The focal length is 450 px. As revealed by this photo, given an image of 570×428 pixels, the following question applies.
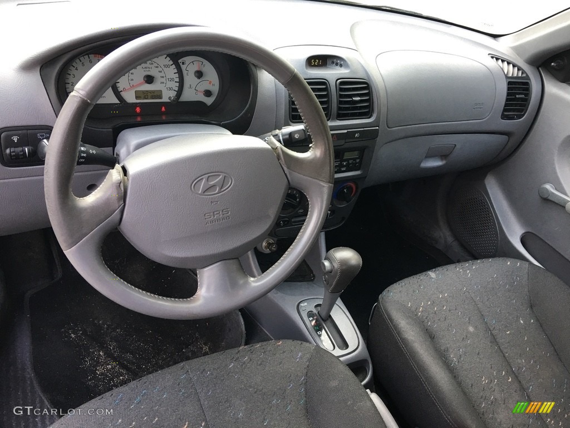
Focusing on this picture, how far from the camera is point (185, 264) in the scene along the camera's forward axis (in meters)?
0.84

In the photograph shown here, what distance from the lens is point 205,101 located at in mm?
1124

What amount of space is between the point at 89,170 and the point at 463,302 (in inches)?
39.3

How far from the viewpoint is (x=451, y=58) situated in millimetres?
1493

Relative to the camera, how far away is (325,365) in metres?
0.98

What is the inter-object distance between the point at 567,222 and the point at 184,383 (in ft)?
4.56

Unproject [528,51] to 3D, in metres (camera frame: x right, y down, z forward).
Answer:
(0.86, -0.58, 1.61)

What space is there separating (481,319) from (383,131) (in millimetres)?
591

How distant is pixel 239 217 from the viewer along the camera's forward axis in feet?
2.80

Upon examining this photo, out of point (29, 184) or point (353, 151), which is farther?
point (353, 151)

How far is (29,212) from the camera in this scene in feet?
3.48

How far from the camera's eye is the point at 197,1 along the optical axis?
1190 mm

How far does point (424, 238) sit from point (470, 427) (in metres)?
1.26

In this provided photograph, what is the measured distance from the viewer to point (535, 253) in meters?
1.72

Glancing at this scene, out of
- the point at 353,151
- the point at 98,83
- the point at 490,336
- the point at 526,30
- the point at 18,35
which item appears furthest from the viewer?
the point at 526,30

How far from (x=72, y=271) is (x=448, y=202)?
1549mm

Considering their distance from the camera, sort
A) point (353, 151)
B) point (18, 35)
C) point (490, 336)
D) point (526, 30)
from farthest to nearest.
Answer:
point (526, 30) → point (353, 151) → point (490, 336) → point (18, 35)

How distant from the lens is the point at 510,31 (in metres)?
1.68

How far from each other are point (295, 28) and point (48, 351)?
1.24 meters

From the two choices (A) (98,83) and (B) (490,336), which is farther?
(B) (490,336)

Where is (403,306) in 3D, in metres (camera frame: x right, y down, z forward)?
(0.30, 0.24, 1.16)

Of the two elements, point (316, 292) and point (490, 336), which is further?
point (316, 292)

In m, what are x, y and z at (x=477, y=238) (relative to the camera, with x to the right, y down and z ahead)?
(0.82, 0.10, 1.92)
